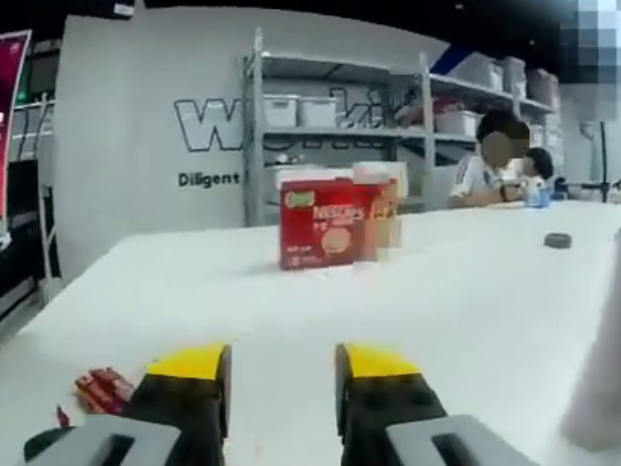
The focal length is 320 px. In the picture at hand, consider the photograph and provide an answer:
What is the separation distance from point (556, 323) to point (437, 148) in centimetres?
339.1

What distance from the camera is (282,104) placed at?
218.7cm

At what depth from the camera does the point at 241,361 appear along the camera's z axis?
0.310 m

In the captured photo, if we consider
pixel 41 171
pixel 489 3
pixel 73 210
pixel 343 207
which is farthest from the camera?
pixel 489 3

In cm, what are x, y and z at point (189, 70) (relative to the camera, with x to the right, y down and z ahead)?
(-105.7, -140.1, 240.5)

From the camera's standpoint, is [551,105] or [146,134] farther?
[551,105]

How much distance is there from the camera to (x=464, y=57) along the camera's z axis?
11.198 ft

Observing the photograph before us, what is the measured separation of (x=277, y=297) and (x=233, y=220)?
7.845 feet

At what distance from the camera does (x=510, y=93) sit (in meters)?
3.030

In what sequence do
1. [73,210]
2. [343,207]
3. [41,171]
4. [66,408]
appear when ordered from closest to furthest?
[66,408], [343,207], [41,171], [73,210]

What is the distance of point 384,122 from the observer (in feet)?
10.154

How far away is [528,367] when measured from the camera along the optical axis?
0.242 metres

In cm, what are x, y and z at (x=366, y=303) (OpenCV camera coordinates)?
(8.0, 10.3, 45.2)

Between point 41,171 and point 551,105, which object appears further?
point 551,105

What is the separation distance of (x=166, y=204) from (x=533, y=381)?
278.1 cm

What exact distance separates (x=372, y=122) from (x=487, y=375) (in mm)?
3110

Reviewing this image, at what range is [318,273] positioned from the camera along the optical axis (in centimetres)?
60.2

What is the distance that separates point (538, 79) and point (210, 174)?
4808 mm

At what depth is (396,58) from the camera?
120.71 inches

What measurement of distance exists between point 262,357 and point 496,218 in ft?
3.572

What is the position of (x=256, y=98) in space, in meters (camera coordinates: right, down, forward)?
(-0.364, -0.909, 2.020)

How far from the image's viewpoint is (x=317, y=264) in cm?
63.8
